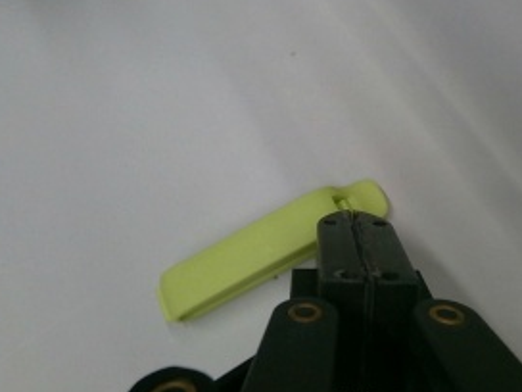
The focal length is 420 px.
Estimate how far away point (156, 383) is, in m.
0.056
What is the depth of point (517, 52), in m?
0.129
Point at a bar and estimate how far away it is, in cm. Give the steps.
Position in the image: (258, 250)
Edge pixels: (162, 304), (378, 188)
Apparent size = √((378 - 162)² + (304 - 188)²) = 245 px
Physical size ≈ 6.7 cm
Depth = focal length × physical size / apparent size = 420 × 6.7 / 245 = 11.5 cm
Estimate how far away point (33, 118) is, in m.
0.151
